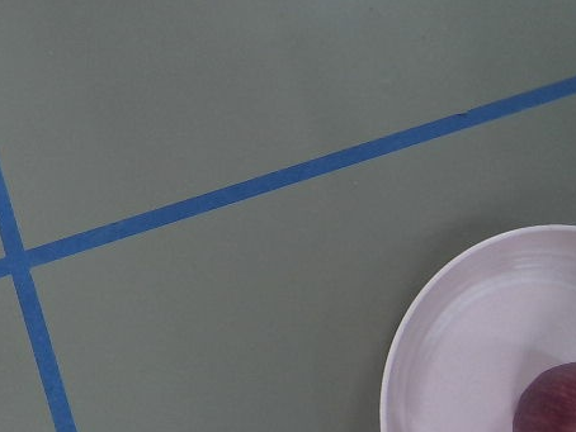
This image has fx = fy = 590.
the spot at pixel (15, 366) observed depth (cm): 31.4
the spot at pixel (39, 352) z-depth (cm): 31.7
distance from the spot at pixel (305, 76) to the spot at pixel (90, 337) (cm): 19.7
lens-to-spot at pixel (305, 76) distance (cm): 35.7
